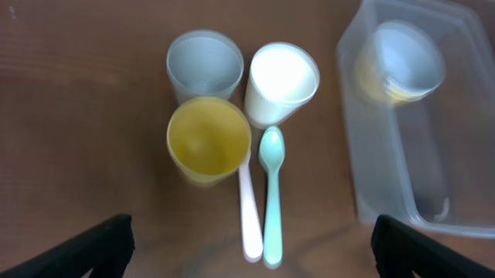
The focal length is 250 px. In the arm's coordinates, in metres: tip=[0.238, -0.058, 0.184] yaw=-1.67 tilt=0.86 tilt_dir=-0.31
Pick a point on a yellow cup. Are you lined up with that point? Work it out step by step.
Yellow cup: at (209, 130)
Going straight down, the gripper lands at: (203, 234)
Gap right in the picture: about -0.004 m
Gap up in the picture: about 0.111 m
Picture right, in the arm's axes = (cos(yaw), sin(yaw)) = (cos(-1.67), sin(-1.67)) = (-0.099, -0.995)
Picture up, in the arm's axes = (-sin(yaw), cos(yaw)) = (0.995, -0.099)
Move = gap right * picture right + gap up * picture up = -0.004 * (-0.099, -0.995) + 0.111 * (0.995, -0.099) = (0.111, -0.007) m
Goal = tip + move = (0.238, -0.058) + (0.111, -0.007) = (0.349, -0.065) m
Distance to move = sqrt(0.111^2 + (-0.007)^2) = 0.111 m
Lined up (within 0.02 m)? 0.111 >= 0.02, so no
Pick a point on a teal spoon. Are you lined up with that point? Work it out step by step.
Teal spoon: at (272, 147)
Going straight down, the gripper lands at: (203, 234)
Gap right in the picture: about 0.080 m
Gap up in the picture: about 0.106 m
Picture right, in the arm's axes = (cos(yaw), sin(yaw)) = (cos(-1.67), sin(-1.67)) = (-0.099, -0.995)
Picture up, in the arm's axes = (-sin(yaw), cos(yaw)) = (0.995, -0.099)
Move = gap right * picture right + gap up * picture up = 0.080 * (-0.099, -0.995) + 0.106 * (0.995, -0.099) = (0.098, -0.090) m
Goal = tip + move = (0.238, -0.058) + (0.098, -0.090) = (0.336, -0.148) m
Distance to move = sqrt(0.098^2 + (-0.090)^2) = 0.133 m
Lined up (within 0.02 m)? 0.133 >= 0.02, so no
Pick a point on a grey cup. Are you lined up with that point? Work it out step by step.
Grey cup: at (205, 61)
Going straight down, the gripper lands at: (203, 234)
Gap right in the picture: about -0.016 m
Gap up in the picture: about 0.191 m
Picture right, in the arm's axes = (cos(yaw), sin(yaw)) = (cos(-1.67), sin(-1.67)) = (-0.099, -0.995)
Picture up, in the arm's axes = (-sin(yaw), cos(yaw)) = (0.995, -0.099)
Move = gap right * picture right + gap up * picture up = -0.016 * (-0.099, -0.995) + 0.191 * (0.995, -0.099) = (0.192, -0.003) m
Goal = tip + move = (0.238, -0.058) + (0.192, -0.003) = (0.430, -0.061) m
Distance to move = sqrt(0.192^2 + (-0.003)^2) = 0.192 m
Lined up (within 0.02 m)? 0.192 >= 0.02, so no
